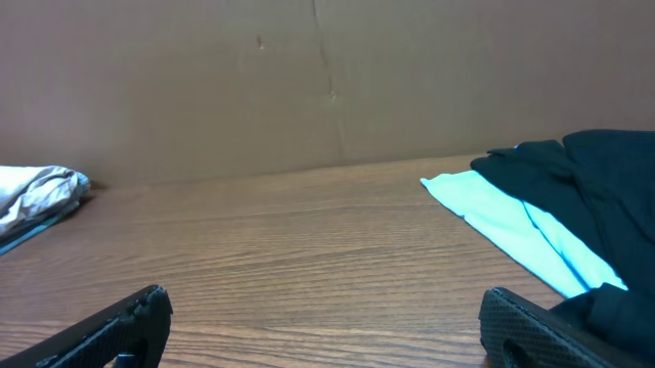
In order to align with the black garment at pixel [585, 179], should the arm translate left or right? right
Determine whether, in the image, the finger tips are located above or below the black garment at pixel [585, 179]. below
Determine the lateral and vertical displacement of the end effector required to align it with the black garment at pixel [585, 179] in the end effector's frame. right: 31.4 cm, down: 9.0 cm
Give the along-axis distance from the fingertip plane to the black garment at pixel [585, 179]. 29.3 cm
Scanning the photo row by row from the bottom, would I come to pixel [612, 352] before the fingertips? yes
